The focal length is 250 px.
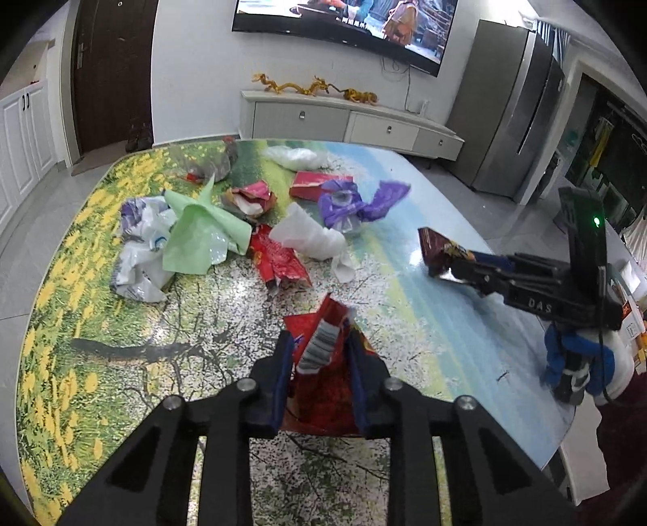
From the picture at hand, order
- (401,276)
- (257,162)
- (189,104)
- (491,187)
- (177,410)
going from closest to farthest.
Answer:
(177,410) → (401,276) → (257,162) → (189,104) → (491,187)

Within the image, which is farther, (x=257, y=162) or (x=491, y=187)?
(x=491, y=187)

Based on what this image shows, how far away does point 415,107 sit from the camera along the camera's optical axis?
1.62 m

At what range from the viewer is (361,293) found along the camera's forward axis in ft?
0.68

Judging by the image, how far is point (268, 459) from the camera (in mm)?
111

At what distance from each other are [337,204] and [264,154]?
0.18 metres

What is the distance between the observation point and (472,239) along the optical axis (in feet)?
1.01

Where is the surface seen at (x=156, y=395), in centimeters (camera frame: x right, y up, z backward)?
(-10.6, -7.9, -12.0)

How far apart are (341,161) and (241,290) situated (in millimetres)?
296

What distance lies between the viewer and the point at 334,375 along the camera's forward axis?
10.2 centimetres

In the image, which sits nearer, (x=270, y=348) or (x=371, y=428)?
(x=371, y=428)

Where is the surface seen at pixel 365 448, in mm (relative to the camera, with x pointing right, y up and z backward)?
(28, -109, -124)

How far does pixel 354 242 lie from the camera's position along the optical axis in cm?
25.1

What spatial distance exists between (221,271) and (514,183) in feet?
9.37

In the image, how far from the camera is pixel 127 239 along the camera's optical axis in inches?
6.48

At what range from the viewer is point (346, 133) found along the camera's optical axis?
139.3 cm

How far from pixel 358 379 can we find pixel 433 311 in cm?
15.1

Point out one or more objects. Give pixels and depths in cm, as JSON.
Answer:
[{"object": "red snack wrapper", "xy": [324, 389], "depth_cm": 10.0}, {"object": "table", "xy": [465, 336], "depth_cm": 19.4}]
